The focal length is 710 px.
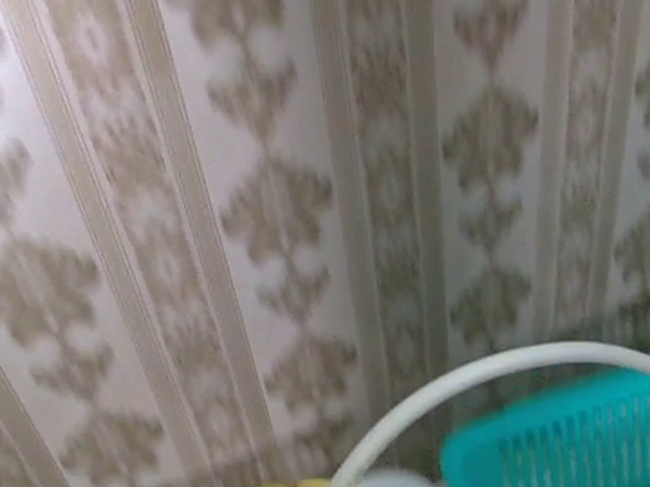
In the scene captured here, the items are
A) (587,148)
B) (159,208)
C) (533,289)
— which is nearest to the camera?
(159,208)

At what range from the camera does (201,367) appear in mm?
446

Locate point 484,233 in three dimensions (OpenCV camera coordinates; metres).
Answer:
(0.107, -0.007, 0.482)

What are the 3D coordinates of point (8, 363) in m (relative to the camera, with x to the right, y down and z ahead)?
(-0.181, 0.069, 0.390)

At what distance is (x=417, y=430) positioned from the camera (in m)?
0.56

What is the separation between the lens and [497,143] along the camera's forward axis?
0.45 meters

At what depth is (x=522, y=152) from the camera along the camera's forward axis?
18.04 inches

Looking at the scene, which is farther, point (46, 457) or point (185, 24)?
point (46, 457)

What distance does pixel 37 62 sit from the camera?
317mm

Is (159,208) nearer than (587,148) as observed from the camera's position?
Yes

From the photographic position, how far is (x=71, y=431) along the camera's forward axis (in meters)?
0.43

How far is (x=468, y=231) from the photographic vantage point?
1.559 feet

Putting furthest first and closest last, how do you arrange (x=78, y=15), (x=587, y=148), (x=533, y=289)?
(x=533, y=289) > (x=587, y=148) > (x=78, y=15)

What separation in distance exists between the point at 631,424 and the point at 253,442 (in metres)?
0.28

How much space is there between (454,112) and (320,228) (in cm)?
10.4

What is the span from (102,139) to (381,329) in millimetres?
236

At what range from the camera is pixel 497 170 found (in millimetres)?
457

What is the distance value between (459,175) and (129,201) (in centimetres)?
20.5

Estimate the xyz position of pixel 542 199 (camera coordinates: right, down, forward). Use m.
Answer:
(0.147, -0.030, 0.486)

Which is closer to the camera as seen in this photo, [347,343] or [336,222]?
[336,222]

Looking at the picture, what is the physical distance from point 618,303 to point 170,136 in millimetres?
397

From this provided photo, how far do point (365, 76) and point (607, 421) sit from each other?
318mm

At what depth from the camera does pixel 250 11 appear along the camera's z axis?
34.4 cm
